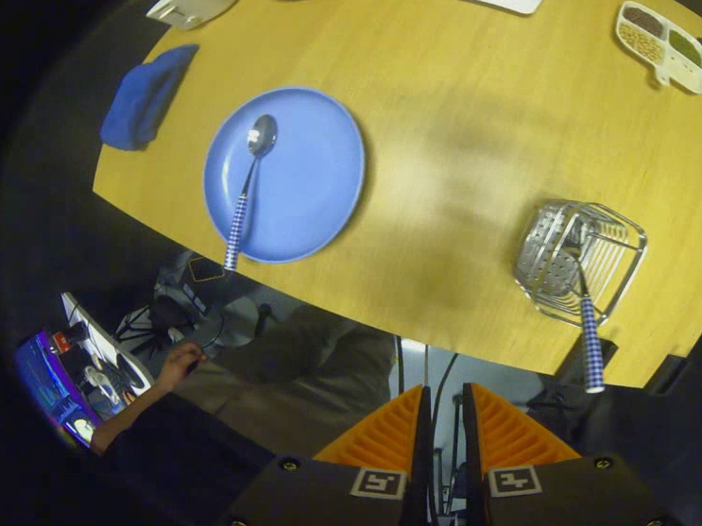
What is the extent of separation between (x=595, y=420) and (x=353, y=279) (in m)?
1.210

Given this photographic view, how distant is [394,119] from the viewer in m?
0.286

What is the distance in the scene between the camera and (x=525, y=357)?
0.306 meters

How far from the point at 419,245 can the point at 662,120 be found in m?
0.353

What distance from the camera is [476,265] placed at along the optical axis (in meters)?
0.297

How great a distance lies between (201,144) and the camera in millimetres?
360

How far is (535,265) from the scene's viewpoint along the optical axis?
238 millimetres

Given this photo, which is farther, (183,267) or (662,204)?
(183,267)

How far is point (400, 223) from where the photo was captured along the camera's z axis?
1.015 ft

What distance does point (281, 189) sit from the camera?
333 mm

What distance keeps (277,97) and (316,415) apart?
42.2 centimetres

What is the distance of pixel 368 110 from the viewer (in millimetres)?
291

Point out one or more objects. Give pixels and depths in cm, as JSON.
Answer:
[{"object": "table", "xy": [480, 150], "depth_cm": 26.8}]

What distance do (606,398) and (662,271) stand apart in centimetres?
104.4

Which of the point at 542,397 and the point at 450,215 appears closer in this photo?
the point at 450,215

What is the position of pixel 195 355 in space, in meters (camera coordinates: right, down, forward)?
(-0.265, 0.161, 0.436)

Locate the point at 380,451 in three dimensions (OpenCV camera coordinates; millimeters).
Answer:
(4, 74, 89)
